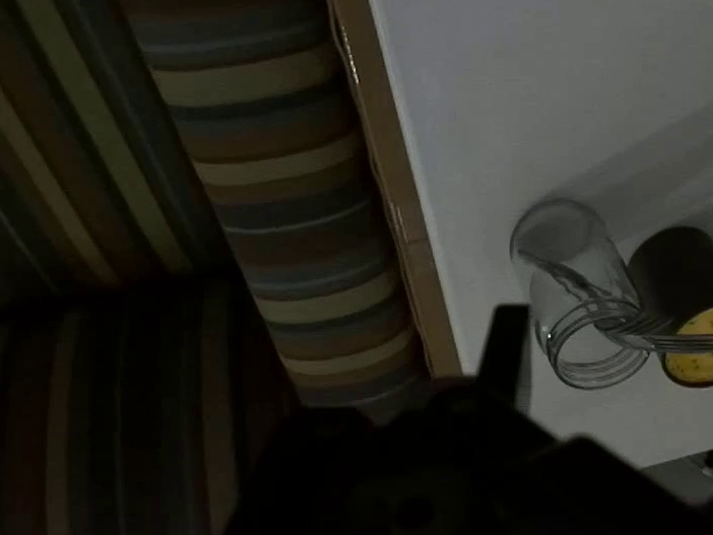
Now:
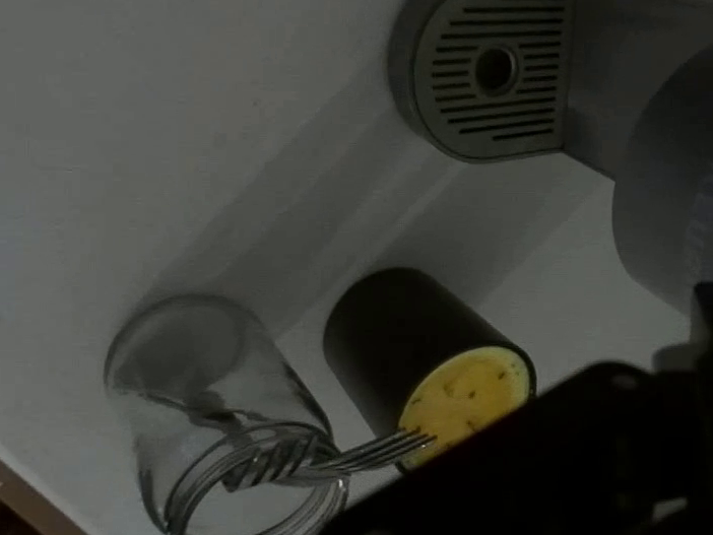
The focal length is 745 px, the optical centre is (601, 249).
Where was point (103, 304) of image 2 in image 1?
[528, 188]
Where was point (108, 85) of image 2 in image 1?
[592, 61]
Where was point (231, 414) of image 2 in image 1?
[589, 286]
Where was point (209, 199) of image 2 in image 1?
[611, 145]
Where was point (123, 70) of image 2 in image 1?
[603, 54]
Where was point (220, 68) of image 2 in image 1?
[655, 67]
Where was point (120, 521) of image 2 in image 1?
[473, 323]
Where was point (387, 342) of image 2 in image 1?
[683, 277]
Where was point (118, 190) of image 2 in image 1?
[568, 123]
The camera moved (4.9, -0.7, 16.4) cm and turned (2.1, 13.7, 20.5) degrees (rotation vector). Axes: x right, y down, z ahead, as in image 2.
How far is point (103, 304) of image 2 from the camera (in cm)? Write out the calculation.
Match in image 1: (528, 188)
Lens distortion: small
With the camera's turn undone = (528, 188) rotated by (-2.1, -13.7, -20.5) degrees = (331, 276)
Shift in x = 331 - 103 = 228 px
Pixels from centre = 331 - 601 = -270 px
Depth = (focal length · move right - pixels from centre · move ahead) / shift = (745 · 4.9 - (-270) · 16.4) / 228 = (3650.5 - (-4428)) / 228 = 8078.5 / 228 = 35.4 cm
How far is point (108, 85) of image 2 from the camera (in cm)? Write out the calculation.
Match in image 1: (592, 61)
Lens distortion: small
With the camera's turn undone = (592, 61) rotated by (-2.1, -13.7, -20.5) degrees = (351, 130)
Shift in x = 351 - 108 = 243 px
Pixels from centre = 351 - 601 = -250 px
Depth = (focal length · move right - pixels from centre · move ahead) / shift = (745 · 4.9 - (-250) · 16.4) / 243 = (3650.5 - (-4100)) / 243 = 7750.5 / 243 = 31.9 cm
